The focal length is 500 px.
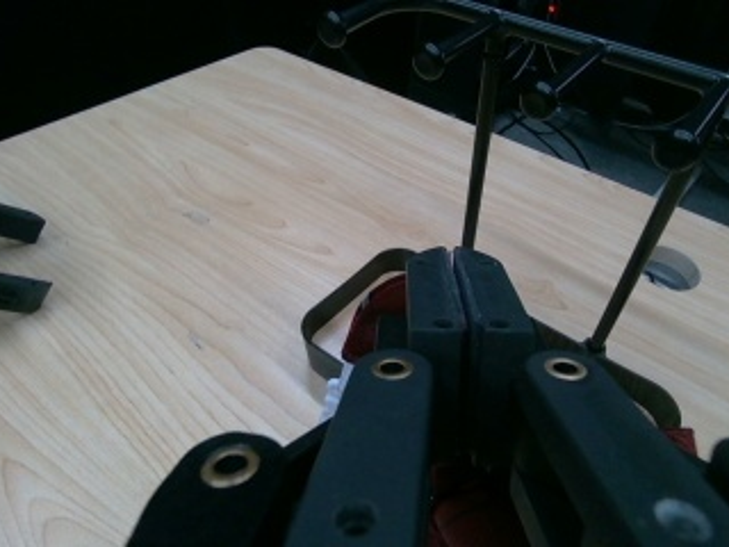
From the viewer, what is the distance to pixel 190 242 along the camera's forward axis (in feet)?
1.282

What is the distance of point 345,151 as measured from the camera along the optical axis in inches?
18.82

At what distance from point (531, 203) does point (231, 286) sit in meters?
0.252

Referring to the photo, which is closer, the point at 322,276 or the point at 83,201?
the point at 322,276

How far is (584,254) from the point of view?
1.210ft

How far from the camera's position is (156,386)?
0.302 m

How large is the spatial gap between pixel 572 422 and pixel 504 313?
0.087 feet

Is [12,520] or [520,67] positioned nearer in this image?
[12,520]

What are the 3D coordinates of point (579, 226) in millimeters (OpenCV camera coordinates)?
(177, -38, 392)

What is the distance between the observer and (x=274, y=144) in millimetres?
488

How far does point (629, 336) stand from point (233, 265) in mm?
281

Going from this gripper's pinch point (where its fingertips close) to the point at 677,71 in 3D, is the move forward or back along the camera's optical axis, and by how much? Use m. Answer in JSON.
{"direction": "forward", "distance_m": 0.052}

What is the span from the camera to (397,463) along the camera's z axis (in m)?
0.054

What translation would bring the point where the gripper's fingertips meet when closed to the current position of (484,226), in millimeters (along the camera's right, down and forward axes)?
(78, -44, 284)

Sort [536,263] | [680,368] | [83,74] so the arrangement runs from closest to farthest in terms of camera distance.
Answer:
[680,368], [536,263], [83,74]

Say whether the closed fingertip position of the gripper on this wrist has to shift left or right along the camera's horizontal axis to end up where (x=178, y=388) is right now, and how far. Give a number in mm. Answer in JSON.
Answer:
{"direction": "left", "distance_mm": 127}

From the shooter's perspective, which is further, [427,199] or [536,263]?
[427,199]

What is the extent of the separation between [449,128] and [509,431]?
0.466 m

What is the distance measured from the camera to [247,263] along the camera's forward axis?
0.372 m

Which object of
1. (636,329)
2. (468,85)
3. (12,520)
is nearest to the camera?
(12,520)

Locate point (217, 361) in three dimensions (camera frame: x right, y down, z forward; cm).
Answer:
(-8.9, 5.4, 31.2)

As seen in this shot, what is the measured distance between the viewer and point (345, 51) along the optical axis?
4.919 feet

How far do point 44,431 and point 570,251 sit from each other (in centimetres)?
36.0

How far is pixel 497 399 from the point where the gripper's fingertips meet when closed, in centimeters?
3.5

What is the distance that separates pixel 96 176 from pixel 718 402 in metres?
0.506

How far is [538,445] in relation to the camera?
0.226ft

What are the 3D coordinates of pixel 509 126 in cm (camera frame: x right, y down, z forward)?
(51.7, -52.4, 172.2)
